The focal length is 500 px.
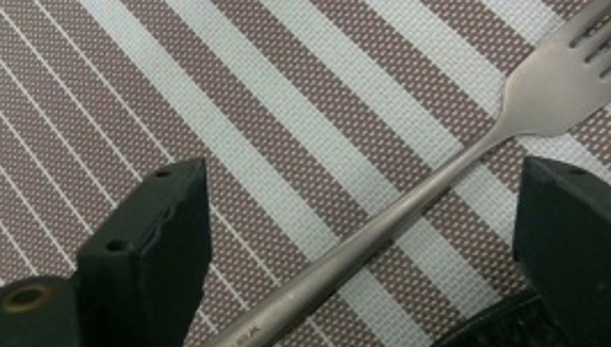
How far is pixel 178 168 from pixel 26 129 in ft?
0.421

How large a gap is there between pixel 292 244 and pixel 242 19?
79mm

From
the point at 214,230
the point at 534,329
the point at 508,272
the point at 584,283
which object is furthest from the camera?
the point at 214,230

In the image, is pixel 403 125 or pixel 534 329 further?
pixel 403 125

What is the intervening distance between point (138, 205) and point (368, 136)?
0.091 metres

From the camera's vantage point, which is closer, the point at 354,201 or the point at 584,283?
the point at 584,283

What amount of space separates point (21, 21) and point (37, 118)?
41mm

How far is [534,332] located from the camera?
0.403 feet

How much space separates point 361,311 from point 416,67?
0.078 meters

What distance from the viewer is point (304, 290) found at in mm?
156

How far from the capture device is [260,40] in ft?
0.560

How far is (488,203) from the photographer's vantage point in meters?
0.147

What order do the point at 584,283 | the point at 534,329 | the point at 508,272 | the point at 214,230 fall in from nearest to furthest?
the point at 584,283, the point at 534,329, the point at 508,272, the point at 214,230

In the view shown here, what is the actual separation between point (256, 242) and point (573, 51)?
114 mm

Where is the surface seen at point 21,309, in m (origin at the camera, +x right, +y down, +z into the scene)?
(-0.035, 0.017, 0.064)

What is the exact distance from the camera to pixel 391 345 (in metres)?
0.153

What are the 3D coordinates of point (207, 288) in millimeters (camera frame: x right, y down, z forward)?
(-33, 38, 170)

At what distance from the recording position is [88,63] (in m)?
0.188

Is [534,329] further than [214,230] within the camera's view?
No

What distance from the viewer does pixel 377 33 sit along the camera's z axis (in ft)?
0.526

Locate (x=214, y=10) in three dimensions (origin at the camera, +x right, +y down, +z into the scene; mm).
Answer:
(-32, -58, 176)

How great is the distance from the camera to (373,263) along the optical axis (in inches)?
6.13

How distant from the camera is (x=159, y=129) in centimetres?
17.8
